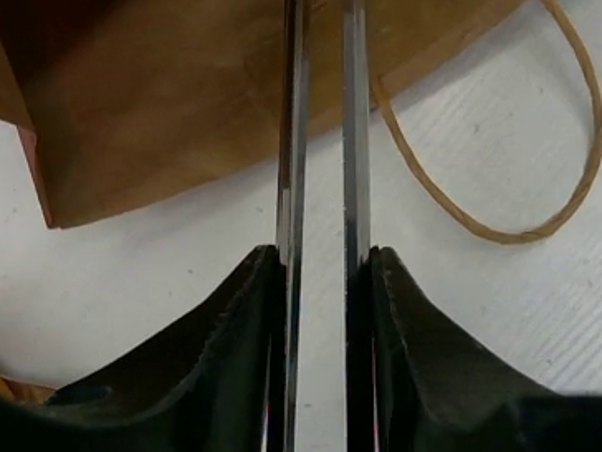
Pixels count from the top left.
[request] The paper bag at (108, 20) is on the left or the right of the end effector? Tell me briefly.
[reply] I'd say left.
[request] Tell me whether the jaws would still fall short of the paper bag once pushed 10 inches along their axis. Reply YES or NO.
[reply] NO
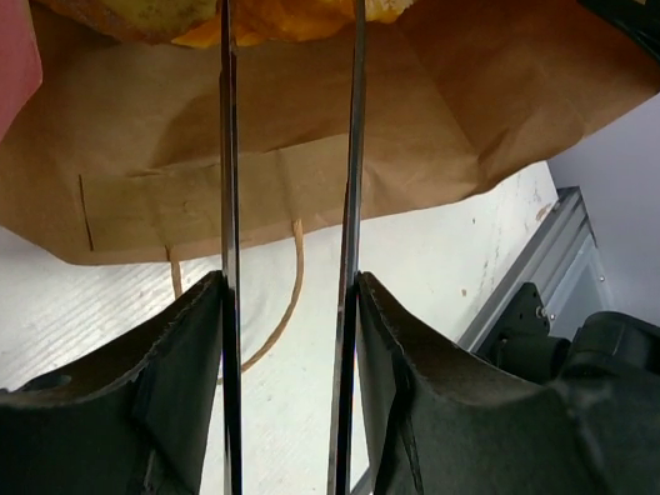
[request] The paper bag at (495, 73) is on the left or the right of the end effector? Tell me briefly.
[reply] I'd say right.
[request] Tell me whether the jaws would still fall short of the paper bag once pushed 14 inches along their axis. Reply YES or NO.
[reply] NO
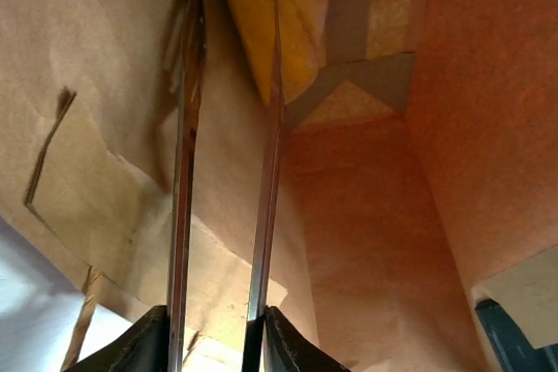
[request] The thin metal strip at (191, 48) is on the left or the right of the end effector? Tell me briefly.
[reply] I'd say left.
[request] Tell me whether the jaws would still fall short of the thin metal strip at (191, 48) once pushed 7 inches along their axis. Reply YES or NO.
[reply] NO
